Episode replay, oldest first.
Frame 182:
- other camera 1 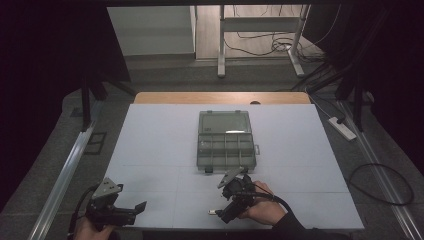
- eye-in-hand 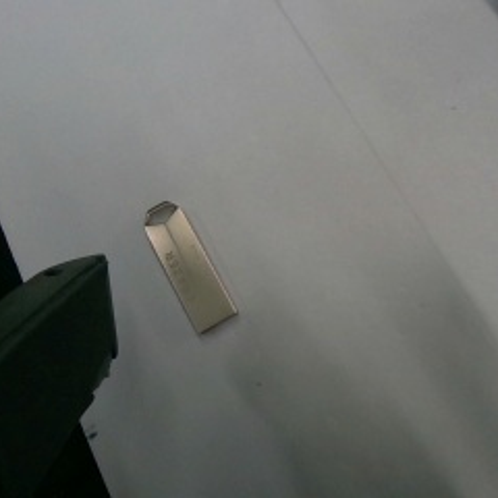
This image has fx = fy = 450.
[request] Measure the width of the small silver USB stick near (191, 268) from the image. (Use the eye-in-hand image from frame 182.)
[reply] roughly 1.3 cm
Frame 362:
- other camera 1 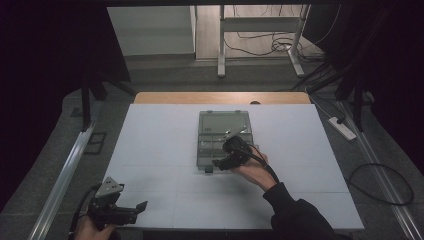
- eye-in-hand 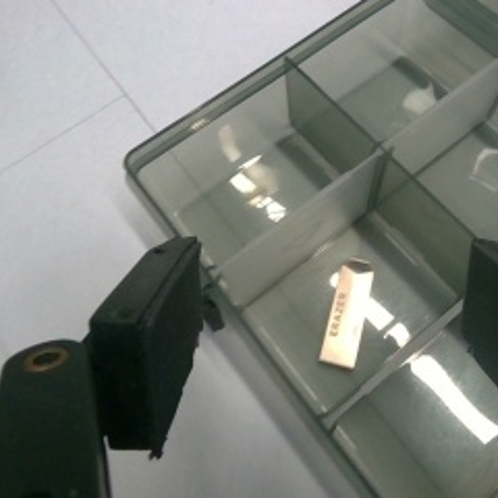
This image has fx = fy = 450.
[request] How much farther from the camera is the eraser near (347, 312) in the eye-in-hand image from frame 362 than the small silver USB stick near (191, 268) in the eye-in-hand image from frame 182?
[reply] 2.3 cm
